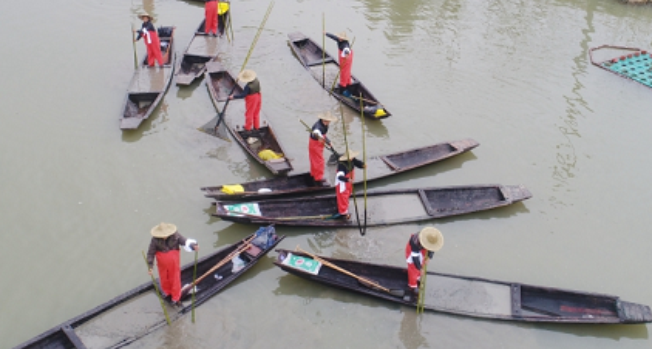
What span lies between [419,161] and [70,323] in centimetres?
730

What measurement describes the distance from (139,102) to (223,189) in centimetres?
435

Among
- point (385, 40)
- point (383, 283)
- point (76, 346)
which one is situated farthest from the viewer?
point (385, 40)

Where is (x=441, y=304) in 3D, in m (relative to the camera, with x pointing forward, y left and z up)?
(9.00, -1.79, -2.04)

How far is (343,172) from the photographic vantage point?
9994 mm

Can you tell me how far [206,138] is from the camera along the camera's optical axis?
1278cm

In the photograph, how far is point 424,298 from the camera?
29.7 feet

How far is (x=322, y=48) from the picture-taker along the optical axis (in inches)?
643

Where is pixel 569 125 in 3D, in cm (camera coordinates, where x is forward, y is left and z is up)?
(1371, -575, 115)

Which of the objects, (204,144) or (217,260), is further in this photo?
(204,144)

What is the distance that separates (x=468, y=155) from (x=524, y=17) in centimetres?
818

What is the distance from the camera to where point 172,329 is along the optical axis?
8.58 metres

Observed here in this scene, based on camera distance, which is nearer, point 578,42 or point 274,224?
point 274,224

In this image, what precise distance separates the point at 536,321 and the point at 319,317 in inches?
132

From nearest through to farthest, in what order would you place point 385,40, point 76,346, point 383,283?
point 76,346 < point 383,283 < point 385,40

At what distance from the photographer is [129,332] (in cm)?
833

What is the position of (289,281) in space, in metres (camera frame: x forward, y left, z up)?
(9.65, 0.61, -1.81)

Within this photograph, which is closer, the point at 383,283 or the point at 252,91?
the point at 383,283

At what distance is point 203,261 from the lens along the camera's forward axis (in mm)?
9362

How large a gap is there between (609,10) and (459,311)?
14.9m

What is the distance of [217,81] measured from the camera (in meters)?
14.7

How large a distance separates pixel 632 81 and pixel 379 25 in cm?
736

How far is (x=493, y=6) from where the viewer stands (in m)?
19.3
